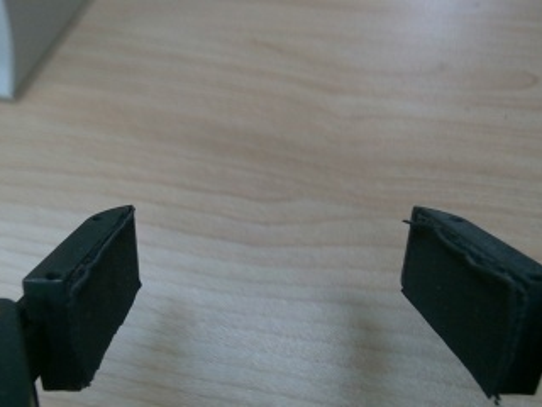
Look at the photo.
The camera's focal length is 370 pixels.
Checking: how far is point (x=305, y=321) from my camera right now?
That's 4.6 in.

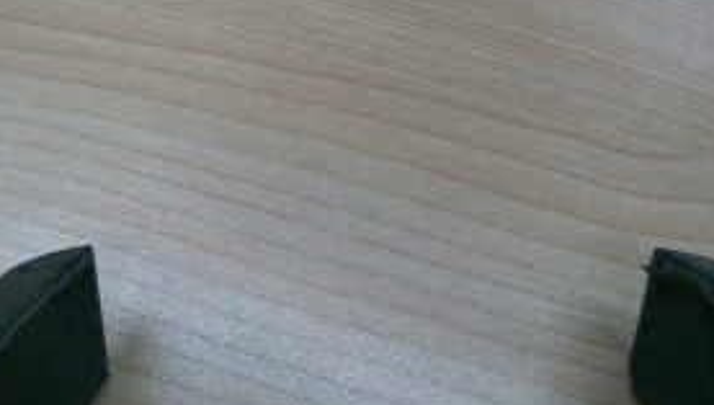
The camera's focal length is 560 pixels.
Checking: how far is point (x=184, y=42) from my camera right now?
That's 5.1 in.

